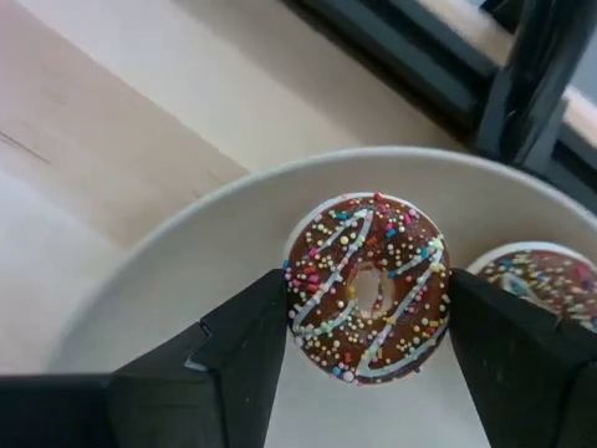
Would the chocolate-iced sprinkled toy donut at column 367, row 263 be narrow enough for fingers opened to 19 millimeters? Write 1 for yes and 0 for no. 0
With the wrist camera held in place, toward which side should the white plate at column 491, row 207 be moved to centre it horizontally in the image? left
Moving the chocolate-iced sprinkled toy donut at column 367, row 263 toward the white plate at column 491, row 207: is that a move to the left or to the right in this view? right
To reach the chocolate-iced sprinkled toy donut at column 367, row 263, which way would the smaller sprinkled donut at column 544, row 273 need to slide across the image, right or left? left
